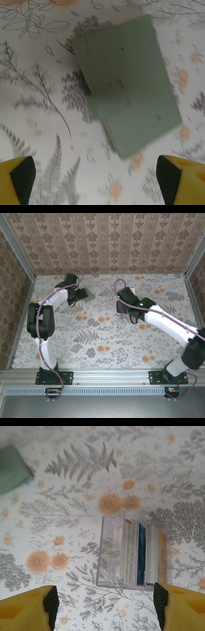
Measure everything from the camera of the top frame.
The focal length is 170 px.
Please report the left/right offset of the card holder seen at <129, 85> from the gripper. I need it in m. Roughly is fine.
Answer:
right by 0.03 m
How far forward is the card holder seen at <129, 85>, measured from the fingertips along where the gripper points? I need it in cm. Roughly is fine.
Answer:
6 cm
